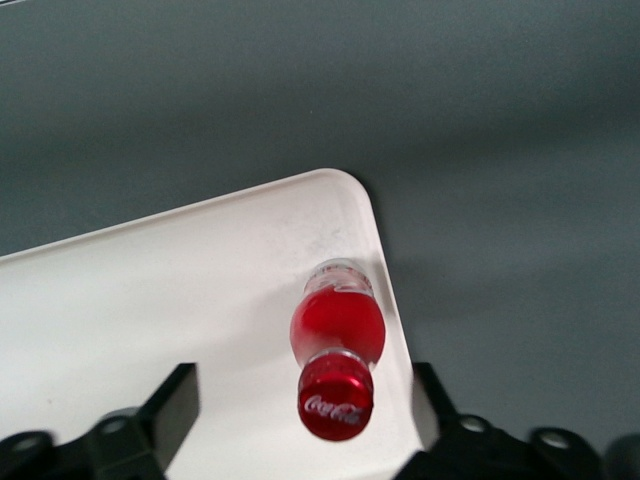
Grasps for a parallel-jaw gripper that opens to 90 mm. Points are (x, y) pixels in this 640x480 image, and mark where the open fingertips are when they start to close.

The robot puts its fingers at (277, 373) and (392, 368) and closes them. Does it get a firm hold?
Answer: Yes

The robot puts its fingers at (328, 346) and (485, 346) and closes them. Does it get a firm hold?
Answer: No

